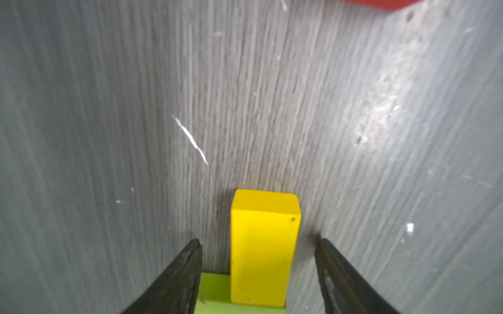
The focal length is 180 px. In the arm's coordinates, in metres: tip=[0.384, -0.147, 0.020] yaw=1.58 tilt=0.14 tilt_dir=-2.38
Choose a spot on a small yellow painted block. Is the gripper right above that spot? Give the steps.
Small yellow painted block: at (264, 252)
Where the gripper would land: (256, 250)
Error right in the image ≈ 0.004 m
Error up in the image ≈ 0.011 m
Image right, in the arm's axes = (cos(yaw), sin(yaw)) = (cos(1.58), sin(1.58)) = (-0.009, 1.000)
Image up, in the arm's axes = (-sin(yaw), cos(yaw)) = (-1.000, -0.009)
Move = error right × image right + error up × image up = 0.004 × (-0.009, 1.000) + 0.011 × (-1.000, -0.009) = (-0.011, 0.004) m
Target = tip + move = (0.384, -0.147) + (-0.011, 0.004) = (0.373, -0.143) m
Distance to move = √((-0.011)² + 0.004²) = 0.012 m
Lined up (within 0.02 m)? 0.012 < 0.02, so yes
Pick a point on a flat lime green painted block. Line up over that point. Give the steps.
Flat lime green painted block: at (215, 291)
Where the gripper would land: (256, 250)
Error right in the image ≈ -0.024 m
Error up in the image ≈ -0.027 m
Image right, in the arm's axes = (cos(yaw), sin(yaw)) = (cos(1.58), sin(1.58)) = (-0.009, 1.000)
Image up, in the arm's axes = (-sin(yaw), cos(yaw)) = (-1.000, -0.009)
Move = error right × image right + error up × image up = -0.024 × (-0.009, 1.000) + (-0.027) × (-1.000, -0.009) = (0.027, -0.024) m
Target = tip + move = (0.384, -0.147) + (0.027, -0.024) = (0.411, -0.171) m
Distance to move = √(0.027² + (-0.024)²) = 0.036 m
Lined up to begin with (within 0.02 m)? 0.036 ≥ 0.02, so no
